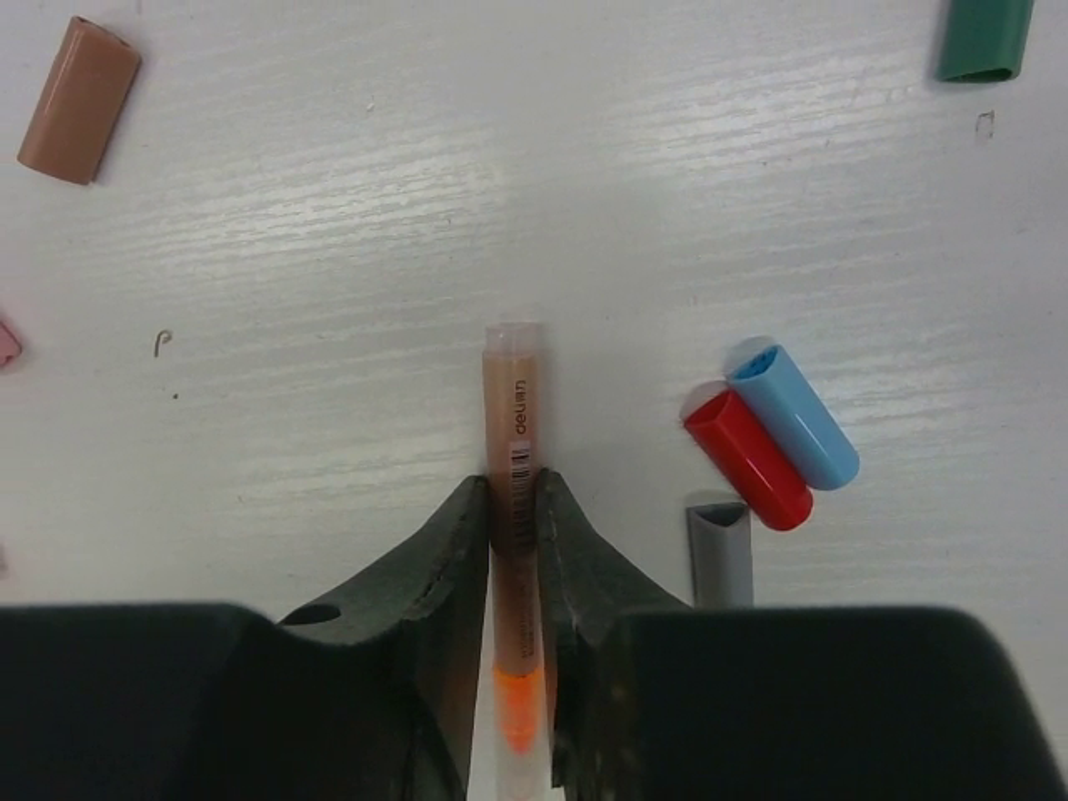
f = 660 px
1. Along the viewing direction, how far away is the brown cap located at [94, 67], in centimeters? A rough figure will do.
Around 13 centimeters.
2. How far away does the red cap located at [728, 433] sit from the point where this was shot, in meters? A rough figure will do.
Around 0.13 meters.
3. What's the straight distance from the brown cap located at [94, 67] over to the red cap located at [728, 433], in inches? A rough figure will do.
Around 6 inches.
